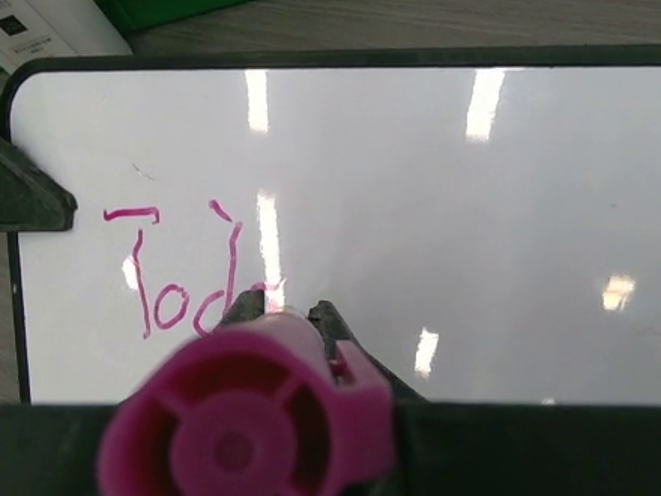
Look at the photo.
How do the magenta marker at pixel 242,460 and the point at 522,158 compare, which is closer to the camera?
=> magenta marker at pixel 242,460
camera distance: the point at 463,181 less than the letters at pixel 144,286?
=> yes
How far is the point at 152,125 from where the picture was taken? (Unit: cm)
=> 20.9
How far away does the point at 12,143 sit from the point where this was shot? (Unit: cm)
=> 23.3
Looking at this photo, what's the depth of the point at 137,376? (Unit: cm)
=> 23.0
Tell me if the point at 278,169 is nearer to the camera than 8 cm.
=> no
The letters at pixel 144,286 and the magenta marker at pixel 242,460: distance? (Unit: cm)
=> 18.9
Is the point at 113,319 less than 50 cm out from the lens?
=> yes
